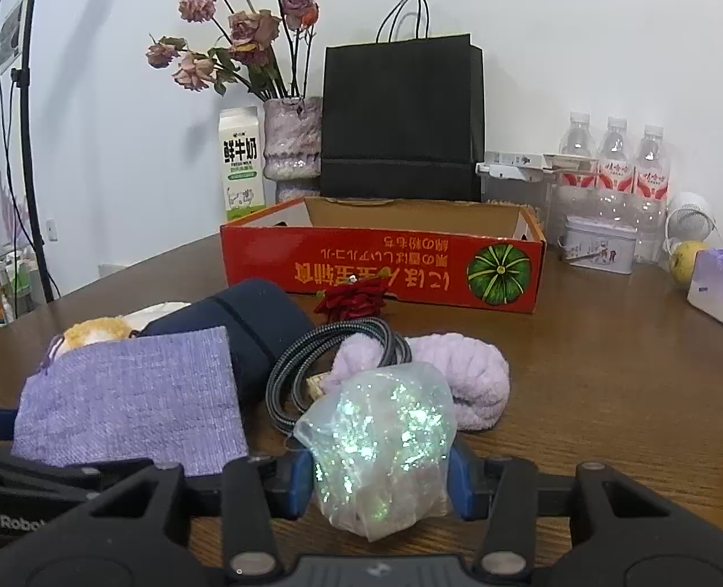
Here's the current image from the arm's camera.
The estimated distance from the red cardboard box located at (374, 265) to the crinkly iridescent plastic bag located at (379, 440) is 11.5 in.
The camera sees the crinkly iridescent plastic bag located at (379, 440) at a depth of 4.7 in.
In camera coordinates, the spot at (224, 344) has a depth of 8.6 in.
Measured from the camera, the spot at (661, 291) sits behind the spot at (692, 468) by 10.8 in.
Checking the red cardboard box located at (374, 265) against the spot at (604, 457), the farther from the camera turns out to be the red cardboard box located at (374, 265).
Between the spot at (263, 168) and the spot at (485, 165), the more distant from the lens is the spot at (263, 168).
